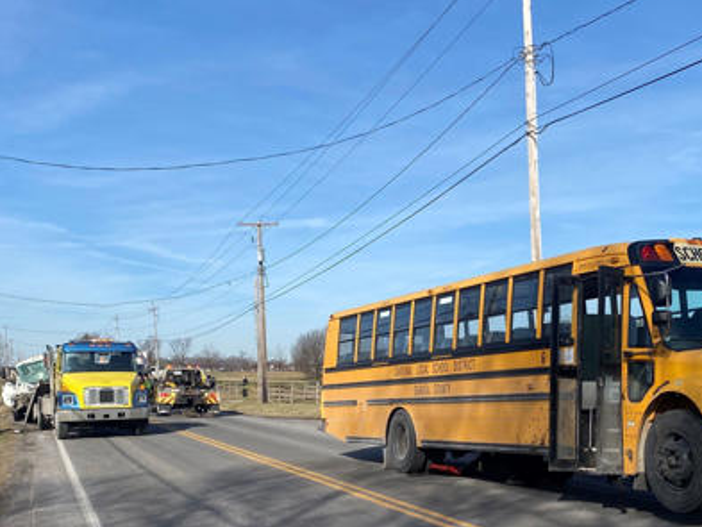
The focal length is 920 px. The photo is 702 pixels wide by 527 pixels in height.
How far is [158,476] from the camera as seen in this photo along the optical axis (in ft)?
54.0

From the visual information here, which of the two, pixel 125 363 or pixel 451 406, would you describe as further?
pixel 125 363

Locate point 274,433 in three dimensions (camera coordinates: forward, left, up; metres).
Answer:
(28.15, 2.33, -5.21)

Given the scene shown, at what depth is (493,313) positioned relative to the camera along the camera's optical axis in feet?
43.6

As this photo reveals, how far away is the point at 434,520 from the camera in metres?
10.5

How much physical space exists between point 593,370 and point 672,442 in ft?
5.43

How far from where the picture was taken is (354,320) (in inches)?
720

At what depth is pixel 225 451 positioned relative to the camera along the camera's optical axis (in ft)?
69.7

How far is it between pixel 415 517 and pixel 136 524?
3387 millimetres

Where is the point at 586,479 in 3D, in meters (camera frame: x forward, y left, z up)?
(14.45, -3.79, -3.48)

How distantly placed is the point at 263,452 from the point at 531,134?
9643 millimetres

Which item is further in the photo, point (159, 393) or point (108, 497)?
point (159, 393)

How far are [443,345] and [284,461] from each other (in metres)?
5.43

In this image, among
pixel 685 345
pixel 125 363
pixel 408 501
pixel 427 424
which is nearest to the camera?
pixel 685 345

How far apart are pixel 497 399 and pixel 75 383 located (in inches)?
693

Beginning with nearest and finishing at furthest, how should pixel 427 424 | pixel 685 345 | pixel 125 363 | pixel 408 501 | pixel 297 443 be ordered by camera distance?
1. pixel 685 345
2. pixel 408 501
3. pixel 427 424
4. pixel 297 443
5. pixel 125 363

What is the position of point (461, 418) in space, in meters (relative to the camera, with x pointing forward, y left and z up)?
(13.80, -1.68, -2.37)

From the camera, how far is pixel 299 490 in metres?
13.7

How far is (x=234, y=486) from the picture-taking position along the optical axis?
47.2 feet

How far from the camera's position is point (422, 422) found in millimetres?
15070

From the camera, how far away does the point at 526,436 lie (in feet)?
39.7

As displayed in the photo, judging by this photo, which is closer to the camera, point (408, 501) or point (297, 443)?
point (408, 501)

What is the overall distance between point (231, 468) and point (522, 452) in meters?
6.85
